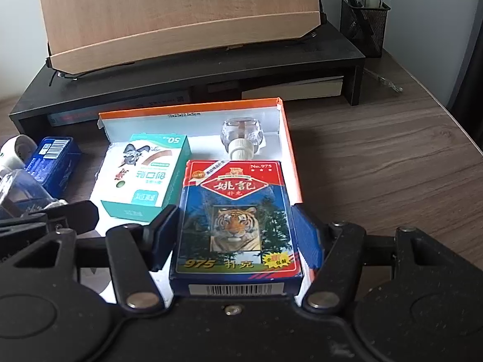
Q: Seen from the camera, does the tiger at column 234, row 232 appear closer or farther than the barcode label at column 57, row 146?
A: closer
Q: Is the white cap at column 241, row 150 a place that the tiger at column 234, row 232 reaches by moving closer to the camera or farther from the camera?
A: farther
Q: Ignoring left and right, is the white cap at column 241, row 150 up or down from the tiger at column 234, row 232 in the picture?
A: up
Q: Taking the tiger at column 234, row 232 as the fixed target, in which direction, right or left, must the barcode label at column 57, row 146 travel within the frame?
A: right
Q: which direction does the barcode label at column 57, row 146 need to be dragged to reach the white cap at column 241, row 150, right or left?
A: right
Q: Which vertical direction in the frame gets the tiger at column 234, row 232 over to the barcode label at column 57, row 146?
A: up
